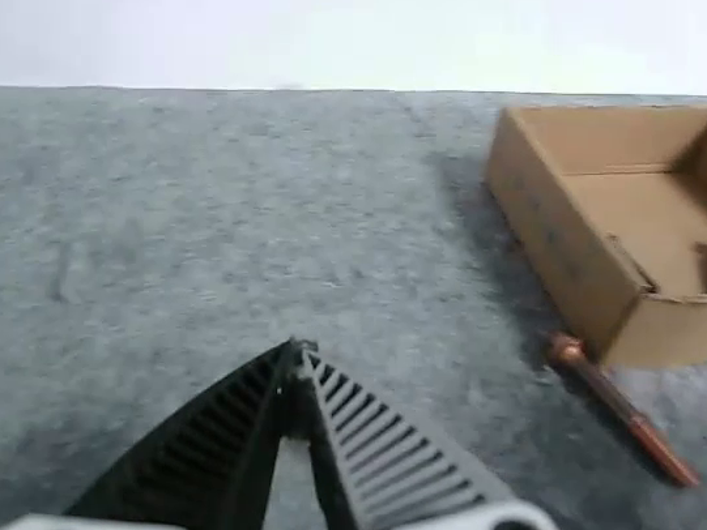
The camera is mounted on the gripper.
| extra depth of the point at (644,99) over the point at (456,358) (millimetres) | 230 |
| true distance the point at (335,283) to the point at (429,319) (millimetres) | 50 |
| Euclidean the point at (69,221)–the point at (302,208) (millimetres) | 128 |
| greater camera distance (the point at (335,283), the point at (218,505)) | point at (335,283) |
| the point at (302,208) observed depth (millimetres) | 344 |
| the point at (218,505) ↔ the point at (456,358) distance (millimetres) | 197 |
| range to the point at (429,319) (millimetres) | 284 |
